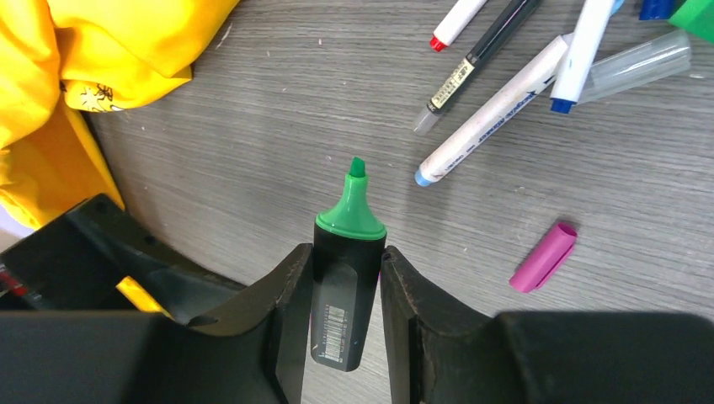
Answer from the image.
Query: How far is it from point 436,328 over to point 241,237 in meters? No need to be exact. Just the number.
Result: 0.29
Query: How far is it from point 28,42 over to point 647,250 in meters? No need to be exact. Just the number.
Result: 0.42
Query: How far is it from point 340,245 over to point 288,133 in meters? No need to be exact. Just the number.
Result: 0.14
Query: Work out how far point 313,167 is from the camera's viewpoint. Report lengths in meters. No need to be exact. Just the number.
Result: 0.25
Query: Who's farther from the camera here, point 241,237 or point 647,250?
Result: point 241,237
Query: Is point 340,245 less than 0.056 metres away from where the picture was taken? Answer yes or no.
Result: No
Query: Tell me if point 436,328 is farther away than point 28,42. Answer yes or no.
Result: No
